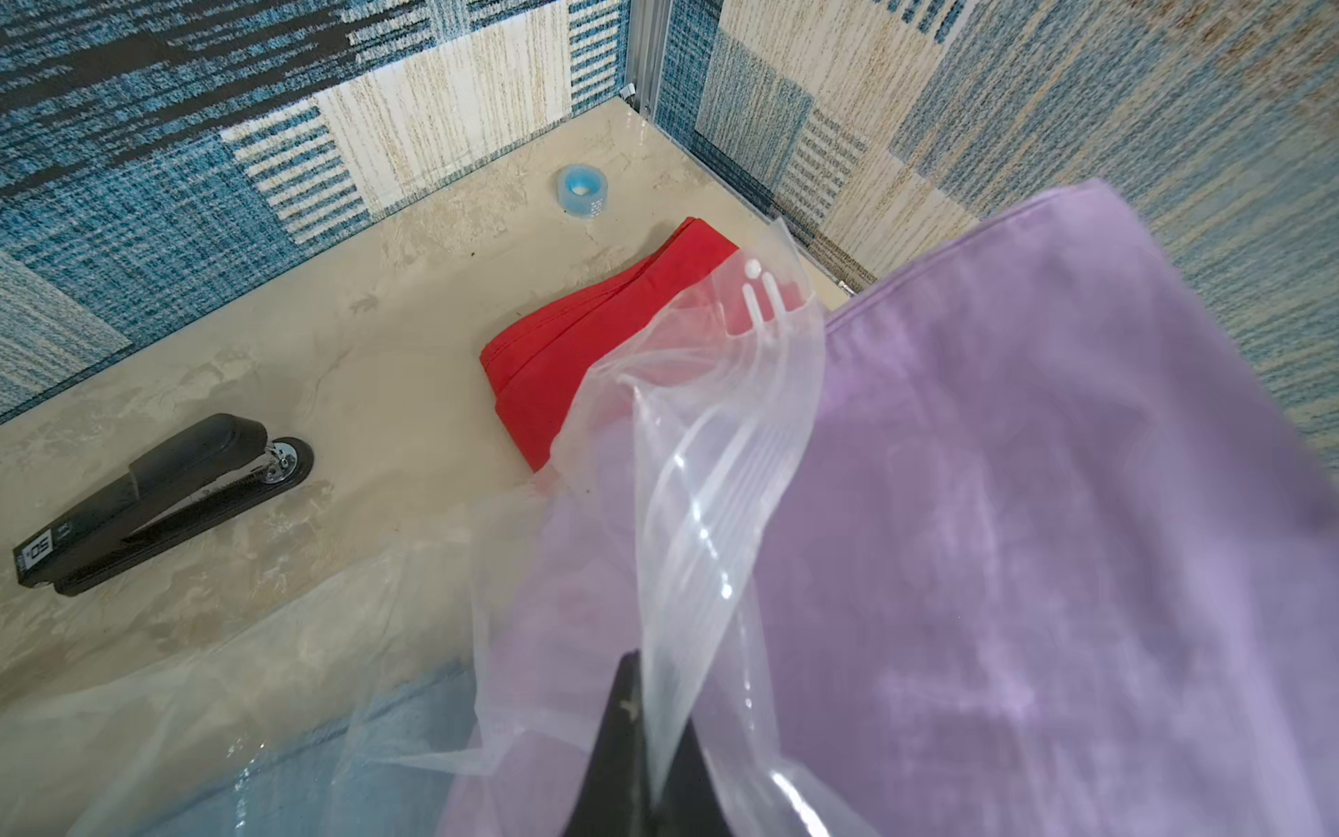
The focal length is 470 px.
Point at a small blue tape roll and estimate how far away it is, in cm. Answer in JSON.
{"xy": [583, 187], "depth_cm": 49.9}
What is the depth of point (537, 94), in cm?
51.0
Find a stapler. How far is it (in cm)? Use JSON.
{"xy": [216, 469], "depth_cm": 29.6}
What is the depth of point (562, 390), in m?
0.372
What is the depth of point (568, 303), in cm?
40.4
